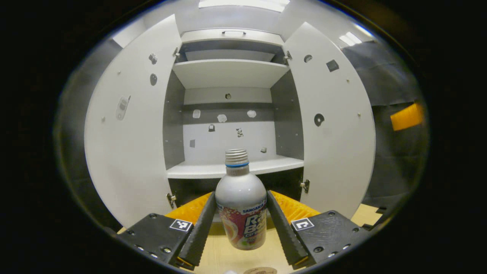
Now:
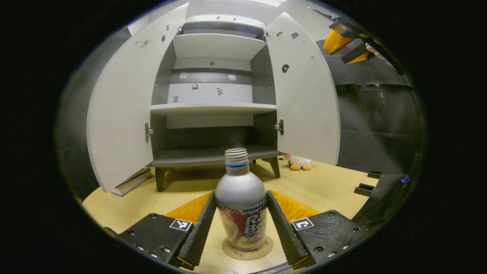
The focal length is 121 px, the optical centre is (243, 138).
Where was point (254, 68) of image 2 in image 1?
[275, 100]
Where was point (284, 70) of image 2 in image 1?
[318, 123]
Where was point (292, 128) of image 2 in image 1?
[317, 191]
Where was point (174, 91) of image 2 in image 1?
[189, 133]
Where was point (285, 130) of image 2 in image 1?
[310, 189]
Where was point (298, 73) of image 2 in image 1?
[335, 133]
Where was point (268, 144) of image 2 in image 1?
[292, 193]
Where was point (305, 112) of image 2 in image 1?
[334, 182]
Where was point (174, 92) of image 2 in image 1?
[190, 135]
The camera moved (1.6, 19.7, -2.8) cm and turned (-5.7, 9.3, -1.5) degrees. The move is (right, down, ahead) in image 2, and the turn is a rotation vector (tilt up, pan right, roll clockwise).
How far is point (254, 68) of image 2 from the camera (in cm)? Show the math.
In image 1: (275, 100)
Lens distortion: too large to triangulate
Depth by eye ≈ 60.3 cm
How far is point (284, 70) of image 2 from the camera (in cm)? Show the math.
In image 1: (318, 123)
Lens distortion: too large to triangulate
Depth by eye ≈ 35.5 cm
